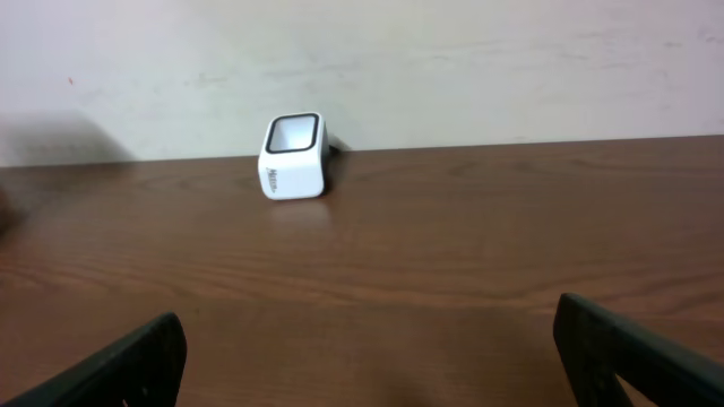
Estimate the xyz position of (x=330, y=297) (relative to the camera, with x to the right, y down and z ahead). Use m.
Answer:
(-0.026, 0.090, 0.343)

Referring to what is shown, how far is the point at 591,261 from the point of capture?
13.25 inches

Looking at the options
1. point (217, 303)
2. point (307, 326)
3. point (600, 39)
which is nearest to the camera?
point (307, 326)

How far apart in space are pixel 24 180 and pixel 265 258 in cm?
66.8

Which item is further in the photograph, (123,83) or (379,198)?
(123,83)

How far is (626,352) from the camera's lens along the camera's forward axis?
70 millimetres

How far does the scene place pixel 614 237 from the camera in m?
0.359

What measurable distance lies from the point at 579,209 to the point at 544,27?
0.836 ft

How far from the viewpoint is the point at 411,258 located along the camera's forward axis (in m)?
0.377

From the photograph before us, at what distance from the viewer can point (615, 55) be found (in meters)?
0.488

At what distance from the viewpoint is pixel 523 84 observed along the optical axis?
0.529 m

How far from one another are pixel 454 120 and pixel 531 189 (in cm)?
17.7

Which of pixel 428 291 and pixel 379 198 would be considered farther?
pixel 379 198

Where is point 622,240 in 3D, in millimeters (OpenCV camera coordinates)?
(257, 37, 355)

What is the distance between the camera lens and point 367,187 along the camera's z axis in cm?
52.1

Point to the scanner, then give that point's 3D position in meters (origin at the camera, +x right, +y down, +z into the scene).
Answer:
[295, 166], at (-0.083, -0.047, 0.486)

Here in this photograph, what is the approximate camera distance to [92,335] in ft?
1.122

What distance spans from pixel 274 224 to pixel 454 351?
0.275m
